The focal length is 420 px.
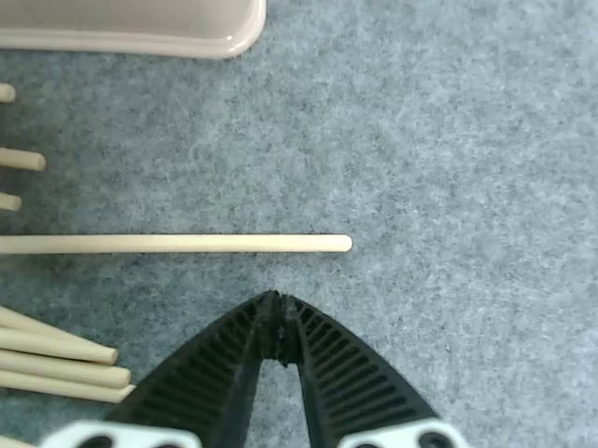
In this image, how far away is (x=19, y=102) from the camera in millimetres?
143

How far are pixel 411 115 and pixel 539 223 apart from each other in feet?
0.193

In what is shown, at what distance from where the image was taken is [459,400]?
13.7cm

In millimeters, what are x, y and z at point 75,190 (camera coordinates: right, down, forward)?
(-77, -11, 139)

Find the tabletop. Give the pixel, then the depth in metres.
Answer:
(467, 140), 0.151 metres

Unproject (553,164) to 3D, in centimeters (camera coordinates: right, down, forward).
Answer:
(8.7, -2.2, 15.2)

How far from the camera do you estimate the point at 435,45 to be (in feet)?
0.512

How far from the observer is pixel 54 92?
144 millimetres

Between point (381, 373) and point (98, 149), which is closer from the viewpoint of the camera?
point (381, 373)

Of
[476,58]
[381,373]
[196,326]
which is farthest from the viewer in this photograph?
[476,58]

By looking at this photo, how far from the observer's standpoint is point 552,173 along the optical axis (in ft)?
0.497

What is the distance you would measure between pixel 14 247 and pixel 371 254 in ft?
0.371

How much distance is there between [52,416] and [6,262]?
0.165 ft

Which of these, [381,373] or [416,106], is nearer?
[381,373]

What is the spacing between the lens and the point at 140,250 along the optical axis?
5.32 inches

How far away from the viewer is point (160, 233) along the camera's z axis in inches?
5.46

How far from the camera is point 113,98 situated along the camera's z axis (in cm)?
14.5

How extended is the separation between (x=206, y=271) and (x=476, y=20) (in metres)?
0.135
